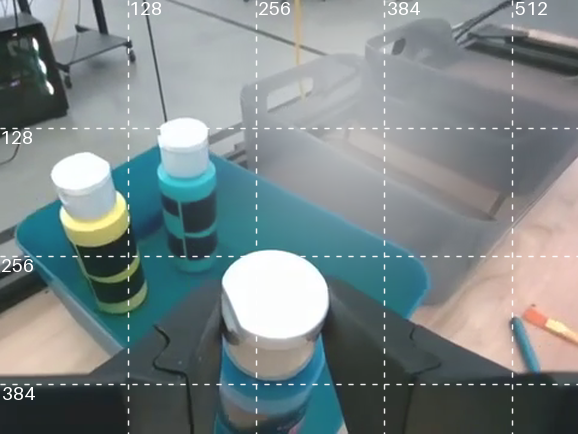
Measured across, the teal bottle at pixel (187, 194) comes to 3.1 cm.
